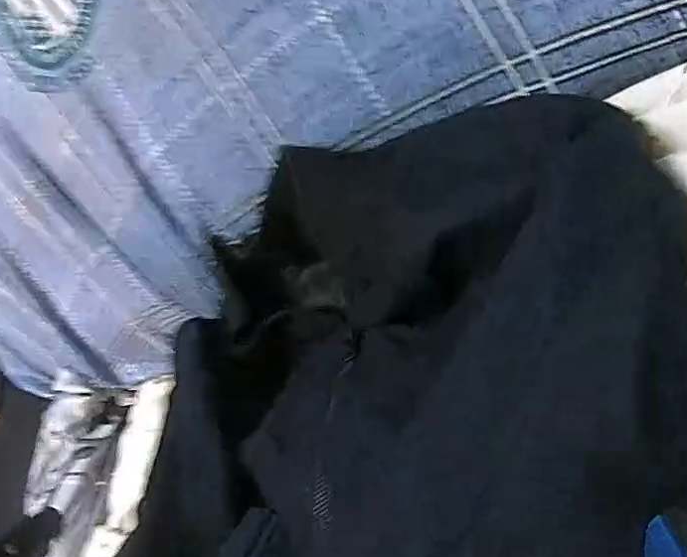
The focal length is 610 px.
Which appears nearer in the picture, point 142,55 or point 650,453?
point 650,453

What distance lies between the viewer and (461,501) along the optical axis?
212 millimetres

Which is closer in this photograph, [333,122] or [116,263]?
[333,122]

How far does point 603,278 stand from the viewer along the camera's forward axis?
196 mm

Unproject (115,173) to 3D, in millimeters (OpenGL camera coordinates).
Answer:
(-174, 82, -437)

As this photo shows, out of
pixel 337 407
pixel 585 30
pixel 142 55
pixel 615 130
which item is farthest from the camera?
pixel 142 55

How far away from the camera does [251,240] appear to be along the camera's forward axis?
389mm

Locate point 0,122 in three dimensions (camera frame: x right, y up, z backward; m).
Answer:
(-0.304, 0.142, -0.461)

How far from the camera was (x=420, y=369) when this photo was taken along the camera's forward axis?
0.279m

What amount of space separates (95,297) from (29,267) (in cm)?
9.4

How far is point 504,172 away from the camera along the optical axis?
0.843ft

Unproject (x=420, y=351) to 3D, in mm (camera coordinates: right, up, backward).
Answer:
(36, -35, -286)

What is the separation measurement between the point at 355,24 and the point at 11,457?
0.636 metres

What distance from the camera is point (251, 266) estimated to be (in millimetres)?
389

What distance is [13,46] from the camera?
1.339 feet

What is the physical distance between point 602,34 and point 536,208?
101 mm

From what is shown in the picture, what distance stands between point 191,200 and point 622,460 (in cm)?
34.2

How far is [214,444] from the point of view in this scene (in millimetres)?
346

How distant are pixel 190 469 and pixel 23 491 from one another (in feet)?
1.287

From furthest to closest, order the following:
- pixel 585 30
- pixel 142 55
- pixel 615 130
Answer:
1. pixel 142 55
2. pixel 585 30
3. pixel 615 130

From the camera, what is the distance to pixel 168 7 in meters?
0.344

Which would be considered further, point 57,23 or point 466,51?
point 57,23

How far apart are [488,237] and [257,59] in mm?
181
